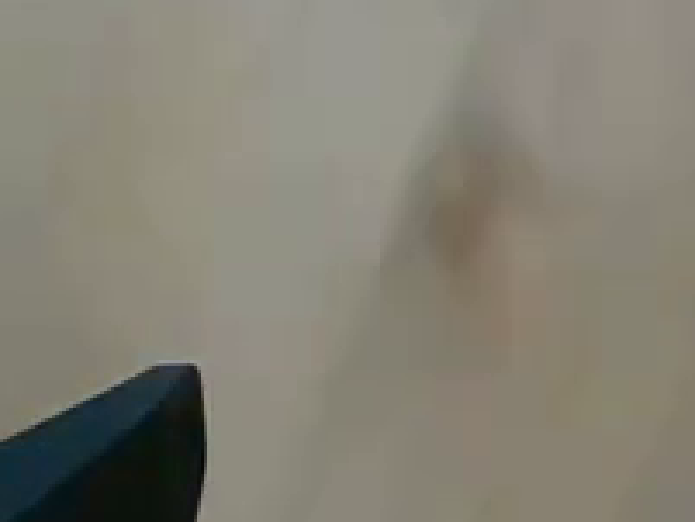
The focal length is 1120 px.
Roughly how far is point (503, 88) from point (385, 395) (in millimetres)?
95

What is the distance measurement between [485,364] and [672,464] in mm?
62

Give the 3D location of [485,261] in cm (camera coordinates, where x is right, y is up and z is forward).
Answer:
(4.0, 0.0, 32.1)

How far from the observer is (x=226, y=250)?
1.071 feet

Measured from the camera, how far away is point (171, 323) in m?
0.33

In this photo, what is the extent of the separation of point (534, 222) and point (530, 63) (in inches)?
1.80

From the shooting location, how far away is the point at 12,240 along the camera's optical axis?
1.084ft

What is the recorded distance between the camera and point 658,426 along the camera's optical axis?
1.052ft

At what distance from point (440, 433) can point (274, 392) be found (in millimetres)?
49

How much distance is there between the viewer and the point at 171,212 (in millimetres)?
327

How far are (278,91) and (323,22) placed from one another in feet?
0.08

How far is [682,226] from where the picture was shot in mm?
317

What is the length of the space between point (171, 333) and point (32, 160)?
0.208 ft

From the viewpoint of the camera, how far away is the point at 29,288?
331mm

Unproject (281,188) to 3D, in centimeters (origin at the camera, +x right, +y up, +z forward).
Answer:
(-1.8, 2.1, 32.4)

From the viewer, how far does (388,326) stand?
0.32m

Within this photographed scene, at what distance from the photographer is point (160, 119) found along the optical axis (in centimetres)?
32.5

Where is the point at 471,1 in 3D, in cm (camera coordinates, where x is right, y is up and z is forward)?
(3.6, 7.4, 31.7)
